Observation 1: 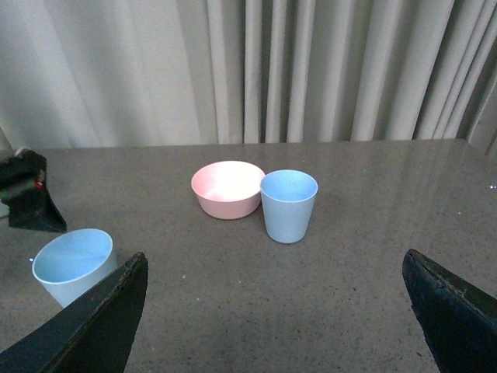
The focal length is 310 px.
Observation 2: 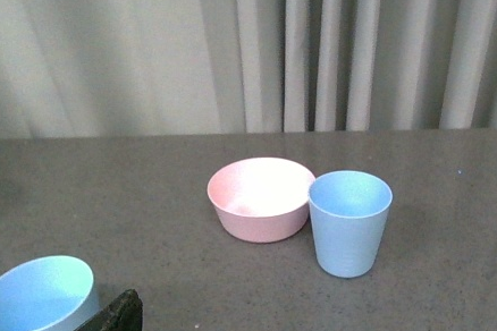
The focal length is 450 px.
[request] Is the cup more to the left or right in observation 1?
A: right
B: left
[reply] B
